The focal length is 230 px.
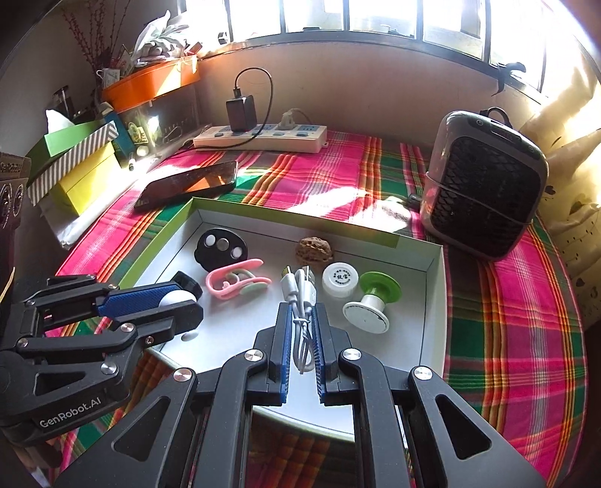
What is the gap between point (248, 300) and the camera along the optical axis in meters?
0.18

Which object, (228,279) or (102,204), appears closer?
(228,279)

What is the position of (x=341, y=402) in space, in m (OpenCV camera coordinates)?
(0.015, 0.053, 0.068)

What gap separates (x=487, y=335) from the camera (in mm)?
140

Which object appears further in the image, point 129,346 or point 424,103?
point 424,103

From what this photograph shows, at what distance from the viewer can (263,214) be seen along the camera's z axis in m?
0.20

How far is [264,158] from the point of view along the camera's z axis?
345 millimetres

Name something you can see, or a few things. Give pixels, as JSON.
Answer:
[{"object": "white cable", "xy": [300, 300]}]

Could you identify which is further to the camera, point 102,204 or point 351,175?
point 102,204

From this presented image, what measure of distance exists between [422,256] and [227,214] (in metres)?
0.18

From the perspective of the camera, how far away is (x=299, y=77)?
388 millimetres

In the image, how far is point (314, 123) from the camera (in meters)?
0.45

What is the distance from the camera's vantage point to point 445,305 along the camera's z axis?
12.6cm

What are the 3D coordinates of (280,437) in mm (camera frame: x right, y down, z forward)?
(-11, 118, 112)

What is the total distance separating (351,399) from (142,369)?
16.8 centimetres

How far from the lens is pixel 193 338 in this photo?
158mm

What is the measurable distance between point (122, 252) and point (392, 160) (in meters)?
0.42

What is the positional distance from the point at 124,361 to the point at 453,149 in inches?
9.89
